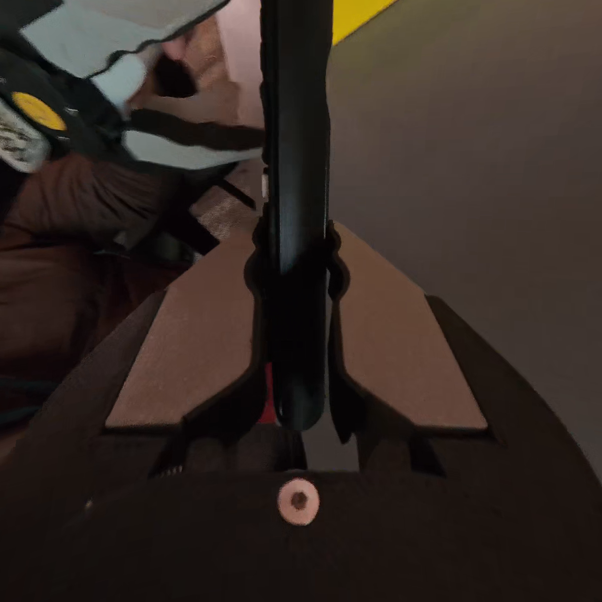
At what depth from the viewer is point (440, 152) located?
217mm

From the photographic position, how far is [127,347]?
80 millimetres

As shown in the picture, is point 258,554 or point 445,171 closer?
point 258,554

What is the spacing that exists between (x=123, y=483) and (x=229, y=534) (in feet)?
0.065

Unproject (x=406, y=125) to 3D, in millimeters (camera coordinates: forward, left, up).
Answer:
(236, -74, 125)

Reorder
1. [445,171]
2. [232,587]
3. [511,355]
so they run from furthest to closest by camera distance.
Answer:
1. [445,171]
2. [511,355]
3. [232,587]

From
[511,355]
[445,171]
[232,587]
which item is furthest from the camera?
[445,171]

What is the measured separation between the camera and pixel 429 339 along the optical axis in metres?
0.083

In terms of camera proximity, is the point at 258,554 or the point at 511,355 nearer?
the point at 258,554

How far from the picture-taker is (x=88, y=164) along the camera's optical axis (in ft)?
1.289

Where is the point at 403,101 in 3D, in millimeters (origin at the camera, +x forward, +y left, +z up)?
(241, -74, 147)

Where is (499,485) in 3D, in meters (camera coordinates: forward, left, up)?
(0.060, -0.031, -0.027)

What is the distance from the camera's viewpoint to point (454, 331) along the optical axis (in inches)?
3.34

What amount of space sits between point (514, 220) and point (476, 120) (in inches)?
2.84

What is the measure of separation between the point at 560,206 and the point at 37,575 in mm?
223

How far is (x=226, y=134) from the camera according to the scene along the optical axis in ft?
0.544

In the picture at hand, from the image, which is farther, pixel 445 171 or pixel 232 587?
pixel 445 171

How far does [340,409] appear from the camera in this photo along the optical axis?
0.080m

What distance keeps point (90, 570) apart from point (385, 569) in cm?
3.6

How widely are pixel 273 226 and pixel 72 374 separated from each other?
62mm

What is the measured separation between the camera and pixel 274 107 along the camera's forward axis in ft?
0.306

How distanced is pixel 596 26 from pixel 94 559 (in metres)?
0.296

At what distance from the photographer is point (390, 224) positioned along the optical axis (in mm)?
227
